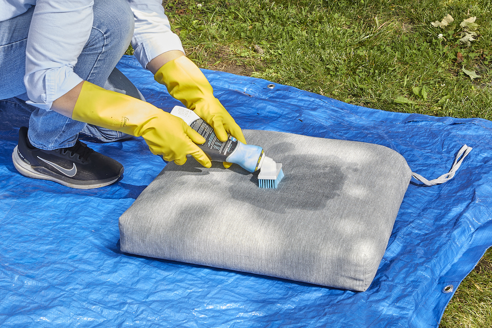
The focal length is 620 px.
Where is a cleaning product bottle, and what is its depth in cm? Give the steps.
Position in the image: (233, 150)
Opposite edges: (171, 110), (280, 179)
Span in the image = sqrt((280 - 171)**2 + (179 - 110)**2) = 129 px
True span ~ 28.9 cm
Distance = focal length * true span / span in the image = 620 * 28.9 / 129 = 138.9 cm
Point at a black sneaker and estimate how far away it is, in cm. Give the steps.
Position in the image: (66, 164)
Opposite edges: (12, 154), (121, 175)
Span in the image = sqrt((121 - 12)**2 + (175 - 154)**2) = 111 px
True span ~ 27.8 cm
Distance = focal length * true span / span in the image = 620 * 27.8 / 111 = 155.3 cm
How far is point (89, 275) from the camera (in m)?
1.329
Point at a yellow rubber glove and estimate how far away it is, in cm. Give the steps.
Position in the image: (140, 123)
Opposite edges: (78, 95), (209, 160)
Span in the image = sqrt((209 - 78)**2 + (160 - 95)**2) = 146 px
True span ~ 31.7 cm
Distance = focal length * true span / span in the image = 620 * 31.7 / 146 = 134.6 cm
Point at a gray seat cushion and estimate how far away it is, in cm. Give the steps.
Position in the image: (279, 220)
Opposite edges: (119, 224), (401, 202)
Span in the image = sqrt((401 - 119)**2 + (224 - 202)**2) = 283 px
True span ~ 60.3 cm
Distance = focal length * true span / span in the image = 620 * 60.3 / 283 = 132.1 cm
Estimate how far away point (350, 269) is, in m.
1.236
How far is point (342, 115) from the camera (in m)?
1.800
